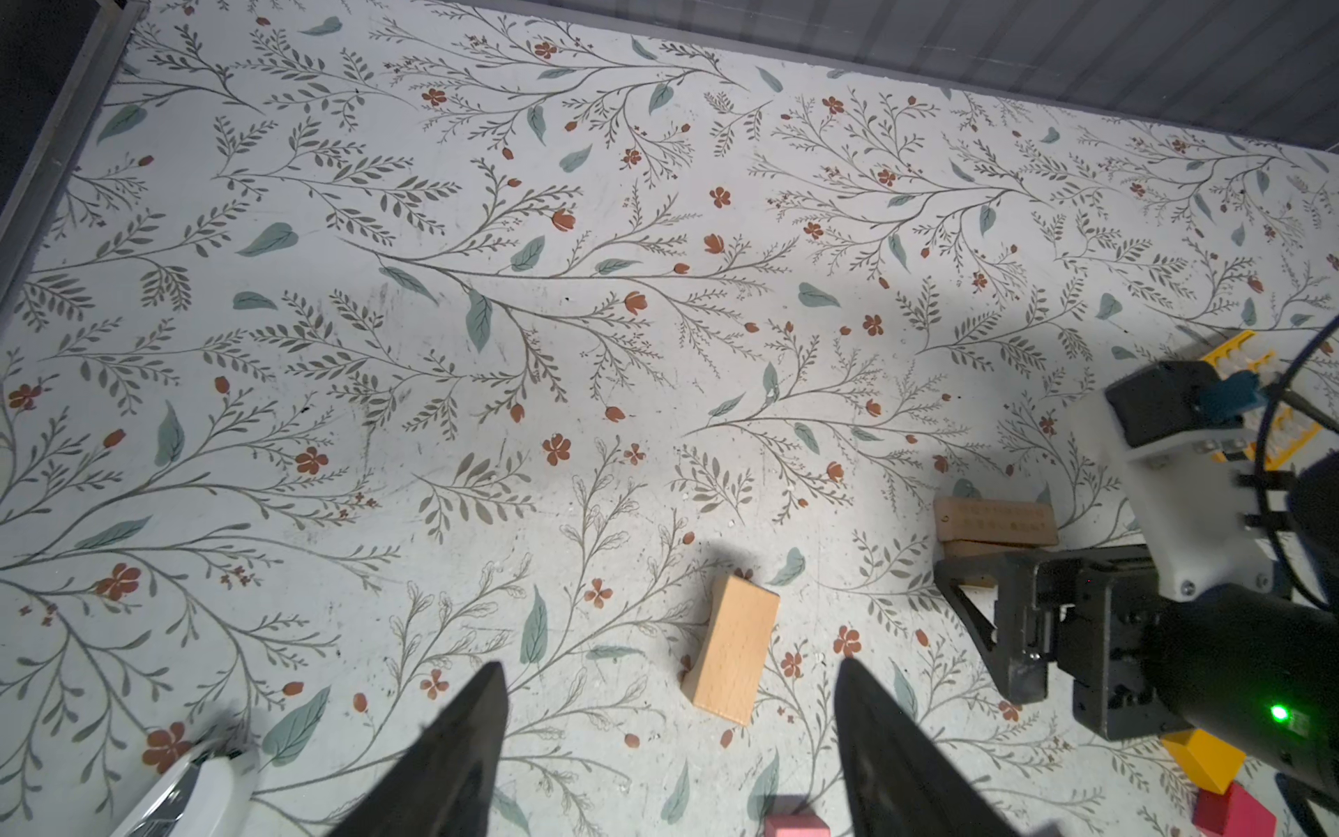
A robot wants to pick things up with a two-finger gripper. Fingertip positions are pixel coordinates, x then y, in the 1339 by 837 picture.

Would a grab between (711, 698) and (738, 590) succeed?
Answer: No

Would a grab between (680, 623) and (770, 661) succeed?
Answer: Yes

